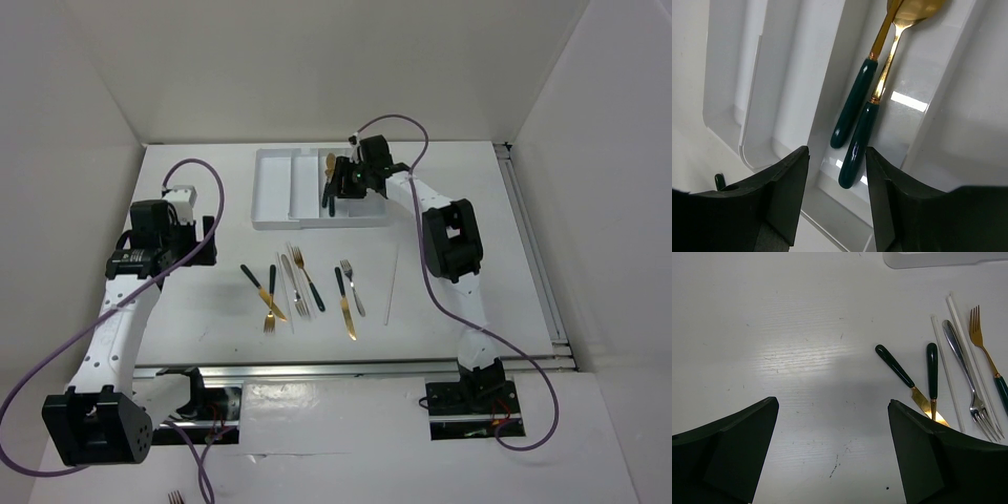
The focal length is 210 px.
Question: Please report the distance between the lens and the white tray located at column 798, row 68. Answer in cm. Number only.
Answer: 21.6

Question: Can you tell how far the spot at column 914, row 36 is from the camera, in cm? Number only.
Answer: 14.7

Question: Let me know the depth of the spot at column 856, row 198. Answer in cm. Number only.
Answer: 19.3

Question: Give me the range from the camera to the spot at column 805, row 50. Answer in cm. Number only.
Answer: 20.8

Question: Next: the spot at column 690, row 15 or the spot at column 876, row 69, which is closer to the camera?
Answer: spot at column 876, row 69

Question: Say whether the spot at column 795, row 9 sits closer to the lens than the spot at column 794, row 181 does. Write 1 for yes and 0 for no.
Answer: 0

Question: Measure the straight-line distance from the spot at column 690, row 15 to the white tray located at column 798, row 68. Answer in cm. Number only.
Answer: 29.4

